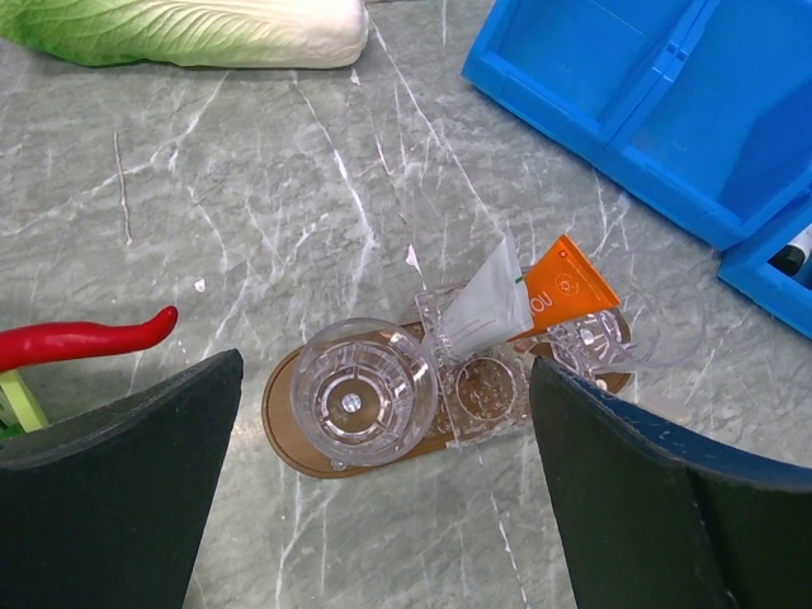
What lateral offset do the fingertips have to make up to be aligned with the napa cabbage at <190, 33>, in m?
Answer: Around 0.175 m to the left.
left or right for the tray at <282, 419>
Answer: That's left.
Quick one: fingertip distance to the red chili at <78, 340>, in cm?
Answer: Roughly 19.6 cm.
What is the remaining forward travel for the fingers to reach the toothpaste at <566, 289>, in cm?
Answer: Around 10.3 cm to go.
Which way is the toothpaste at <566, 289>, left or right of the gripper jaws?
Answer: Right, as far as I can tell.
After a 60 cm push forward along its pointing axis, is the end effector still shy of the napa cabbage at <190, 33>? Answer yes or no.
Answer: no
